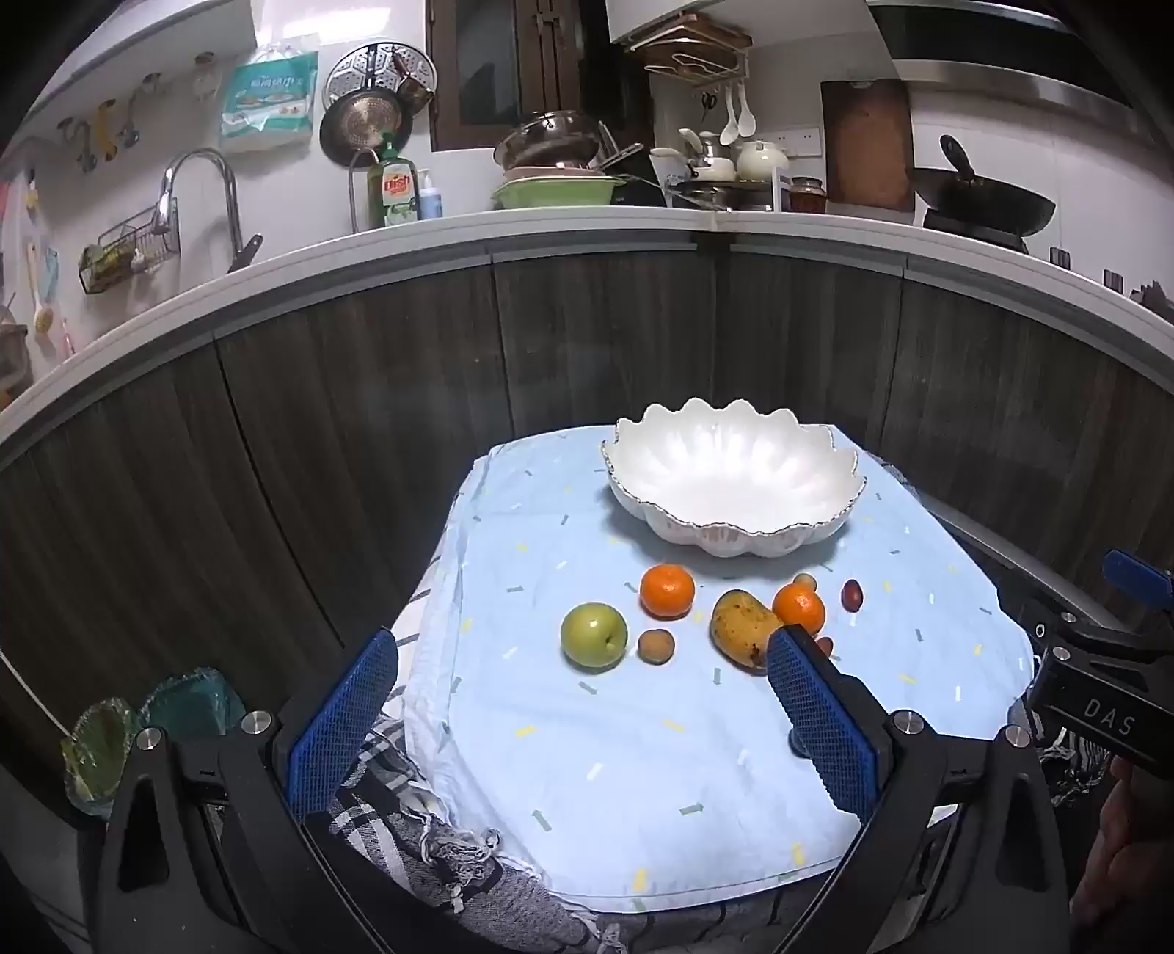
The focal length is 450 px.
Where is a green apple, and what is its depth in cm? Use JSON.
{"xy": [594, 635], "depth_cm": 30.2}
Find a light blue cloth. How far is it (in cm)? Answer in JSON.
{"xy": [624, 734], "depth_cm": 26.8}
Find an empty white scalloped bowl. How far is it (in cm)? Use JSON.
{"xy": [734, 470], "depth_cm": 54.1}
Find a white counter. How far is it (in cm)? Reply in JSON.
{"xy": [587, 219], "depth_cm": 57.9}
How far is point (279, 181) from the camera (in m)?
0.658
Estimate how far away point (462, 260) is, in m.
0.540
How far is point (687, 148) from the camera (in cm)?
103.2
